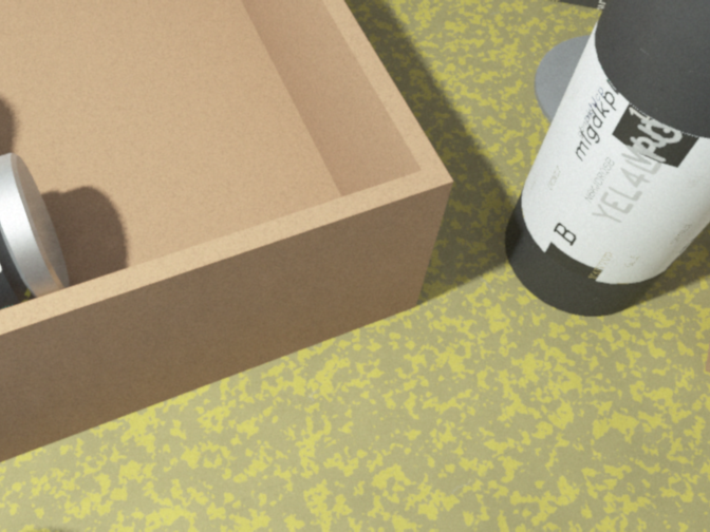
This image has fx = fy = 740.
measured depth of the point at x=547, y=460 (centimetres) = 37.9
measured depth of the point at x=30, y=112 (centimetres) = 46.4
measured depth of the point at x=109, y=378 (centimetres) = 33.3
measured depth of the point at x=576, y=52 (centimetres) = 51.6
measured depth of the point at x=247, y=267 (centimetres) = 30.1
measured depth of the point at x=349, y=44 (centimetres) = 34.7
